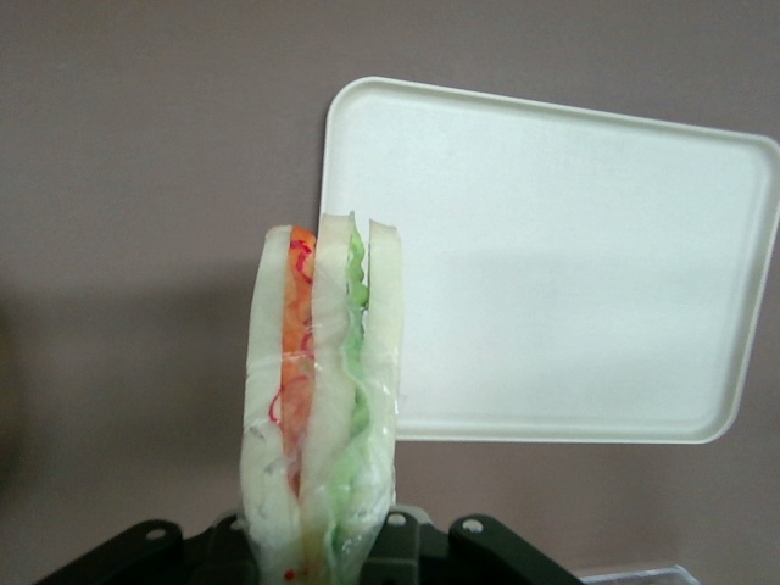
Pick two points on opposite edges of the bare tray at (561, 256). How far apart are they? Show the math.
True size ~ 27.6 cm
Opposite edges: (511, 440), (562, 106)
Apparent size = sqrt((562 - 511)**2 + (440 - 106)**2) = 338 px
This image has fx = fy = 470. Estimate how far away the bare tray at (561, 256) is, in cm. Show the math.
Distance from the camera = focal length * true size / apparent size = 470 * 27.6 / 338 = 38.4 cm
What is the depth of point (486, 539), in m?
0.105
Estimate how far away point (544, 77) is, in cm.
36.2
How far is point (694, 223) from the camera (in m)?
0.401
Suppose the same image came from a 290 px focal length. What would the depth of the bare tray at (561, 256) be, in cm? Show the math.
Distance from the camera = focal length * true size / apparent size = 290 * 27.6 / 338 = 23.7 cm
